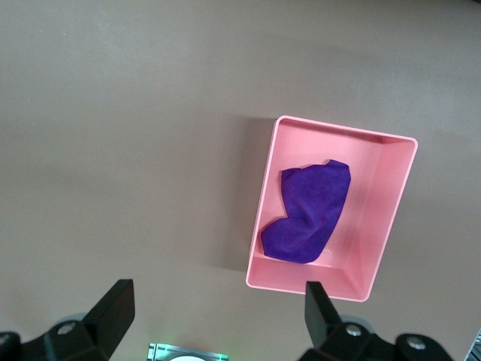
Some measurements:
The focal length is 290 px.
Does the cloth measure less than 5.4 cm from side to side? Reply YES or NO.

NO.

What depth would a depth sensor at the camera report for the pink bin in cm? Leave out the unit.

57.4

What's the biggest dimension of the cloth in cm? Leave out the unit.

21.9

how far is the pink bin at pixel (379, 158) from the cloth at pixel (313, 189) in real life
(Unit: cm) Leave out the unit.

14.8

